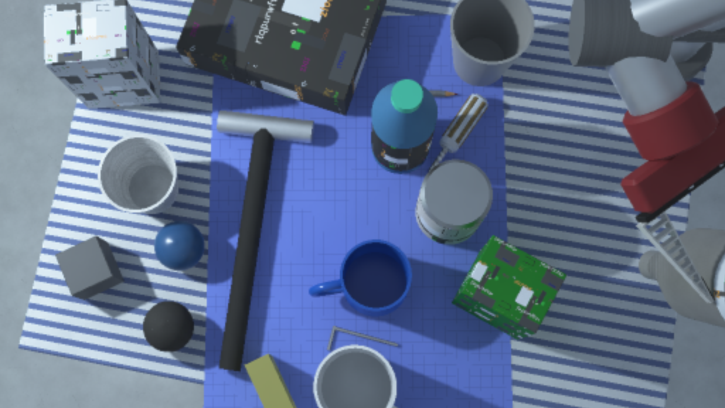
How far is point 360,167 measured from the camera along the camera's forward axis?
111.2 cm

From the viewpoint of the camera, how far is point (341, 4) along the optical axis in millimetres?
1085

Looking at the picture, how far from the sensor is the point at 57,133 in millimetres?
1972

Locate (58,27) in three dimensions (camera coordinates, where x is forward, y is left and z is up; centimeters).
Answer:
(97.7, 31.6, 18.4)

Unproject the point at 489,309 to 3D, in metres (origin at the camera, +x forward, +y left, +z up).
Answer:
(0.971, -0.126, -0.106)

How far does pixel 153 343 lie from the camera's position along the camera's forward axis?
103.0cm

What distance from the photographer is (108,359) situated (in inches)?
42.16

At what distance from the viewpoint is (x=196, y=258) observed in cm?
105.4

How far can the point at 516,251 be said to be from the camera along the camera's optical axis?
0.969 m

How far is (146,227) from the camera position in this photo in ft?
3.608

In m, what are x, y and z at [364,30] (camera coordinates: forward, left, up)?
(1.079, -0.002, 0.195)

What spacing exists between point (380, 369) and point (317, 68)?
341 millimetres

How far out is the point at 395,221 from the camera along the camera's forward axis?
1099 mm

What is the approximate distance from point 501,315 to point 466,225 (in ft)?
0.319

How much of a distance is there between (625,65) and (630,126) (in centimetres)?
5.3
